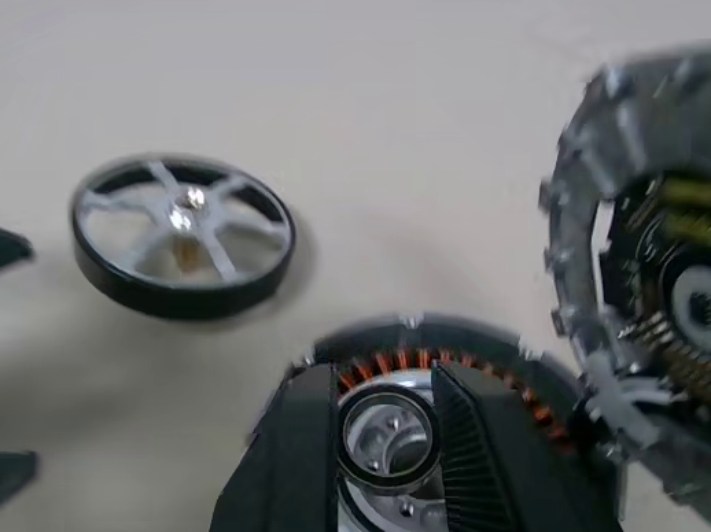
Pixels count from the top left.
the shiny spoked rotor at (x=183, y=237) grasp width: 8 centimetres
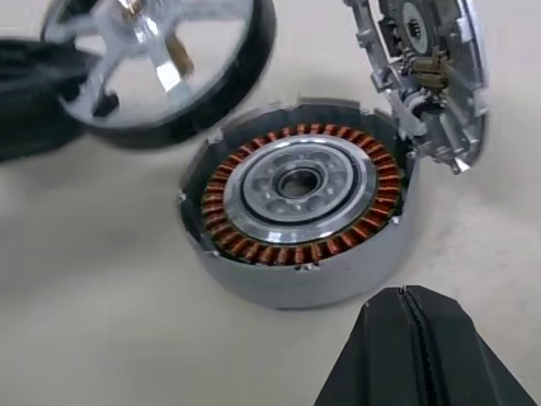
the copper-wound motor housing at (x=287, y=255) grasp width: 9 centimetres
